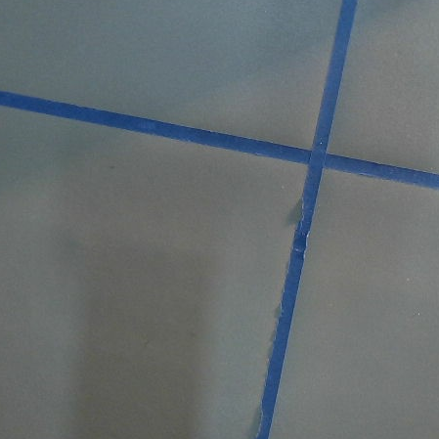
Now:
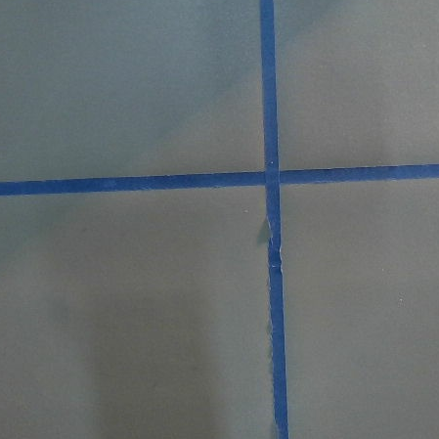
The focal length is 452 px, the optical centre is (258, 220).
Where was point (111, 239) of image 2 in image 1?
[137, 183]
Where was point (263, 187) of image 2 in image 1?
[306, 166]
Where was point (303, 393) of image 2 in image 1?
[296, 385]
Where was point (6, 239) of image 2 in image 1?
[29, 157]
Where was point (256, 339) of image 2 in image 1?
[262, 320]
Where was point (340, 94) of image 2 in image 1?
[408, 88]
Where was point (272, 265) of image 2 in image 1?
[295, 248]
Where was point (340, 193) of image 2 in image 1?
[383, 191]
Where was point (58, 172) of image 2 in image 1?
[97, 101]
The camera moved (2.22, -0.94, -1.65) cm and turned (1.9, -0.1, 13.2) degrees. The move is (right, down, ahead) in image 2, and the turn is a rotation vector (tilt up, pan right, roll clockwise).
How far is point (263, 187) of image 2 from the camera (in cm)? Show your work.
In image 1: (306, 166)
Lens distortion: small
Corrected for the turn = (306, 166) rotated by (-1.9, 0.1, -13.2) degrees = (295, 171)
Parallax in x = 295 - 263 = 32 px
Pixels from centre = 295 - 258 = 37 px
Depth = (focal length × move right - pixels from centre × move ahead) / parallax = (452 × 2.22 - 37 × (-1.65)) / 32 = (1003.44 - (-61.05)) / 32 = 1064.49 / 32 = 33.3 cm
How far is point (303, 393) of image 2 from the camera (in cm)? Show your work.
In image 1: (296, 385)
Lens distortion: small
Corrected for the turn = (296, 385) rotated by (-1.9, 0.1, -13.2) degrees = (336, 389)
Parallax in x = 336 - 303 = 33 px
Pixels from centre = 336 - 258 = 78 px
Depth = (focal length × move right - pixels from centre × move ahead) / parallax = (452 × 2.22 - 78 × (-1.65)) / 33 = (1003.44 - (-128.7)) / 33 = 1132.14 / 33 = 34.3 cm
